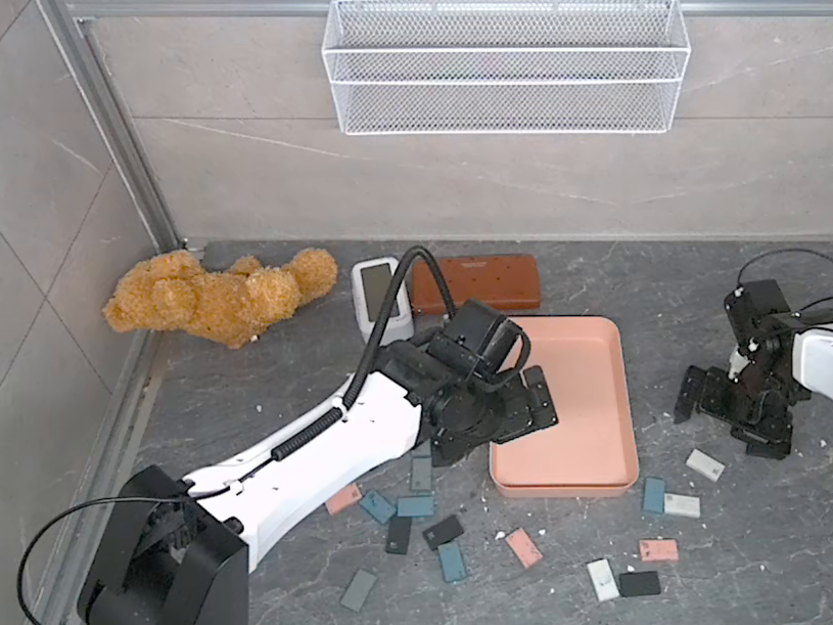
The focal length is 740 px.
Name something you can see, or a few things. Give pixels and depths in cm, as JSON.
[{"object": "black eraser pile", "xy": [444, 531], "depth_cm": 92.1}, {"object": "pink eraser", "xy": [524, 548], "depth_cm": 89.9}, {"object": "white eraser front", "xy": [600, 573], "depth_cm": 88.1}, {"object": "grey eraser", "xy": [358, 588], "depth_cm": 87.4}, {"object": "teal eraser pile bottom", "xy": [453, 564], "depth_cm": 88.9}, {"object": "teal eraser pile", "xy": [374, 504], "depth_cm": 93.3}]
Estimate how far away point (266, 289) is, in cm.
96.7
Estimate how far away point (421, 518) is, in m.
0.933
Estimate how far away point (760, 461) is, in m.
0.984
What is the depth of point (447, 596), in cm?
87.3
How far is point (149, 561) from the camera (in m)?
0.491
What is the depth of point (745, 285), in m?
0.826
